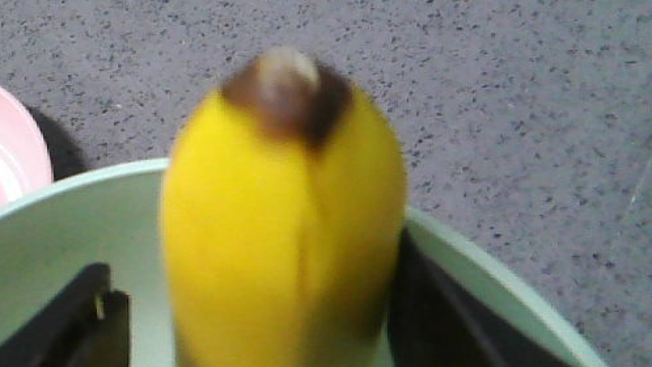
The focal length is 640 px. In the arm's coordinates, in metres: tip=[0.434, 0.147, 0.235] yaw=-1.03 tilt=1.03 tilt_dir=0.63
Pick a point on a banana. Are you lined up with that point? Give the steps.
Banana: pixel (286, 182)
Spot straight below the gripper: (258, 306)
Error right in the picture ≈ 0.010 m
Error up in the picture ≈ 0.001 m
Picture right, in the arm's axes = (cos(yaw), sin(yaw)) = (cos(-1.03), sin(-1.03)) = (0.515, -0.857)
Picture up, in the arm's axes = (-sin(yaw), cos(yaw)) = (0.857, 0.515)
Move = error right × picture right + error up × picture up = 0.010 × (0.515, -0.857) + 0.001 × (0.857, 0.515) = (0.006, -0.008) m
New position = tip + move = (0.434, 0.147) + (0.006, -0.008) = (0.440, 0.139) m
Length of the move = √(0.006² + (-0.008)²) = 0.010 m
Lined up (within 0.02 m)? 0.010 < 0.02, so yes
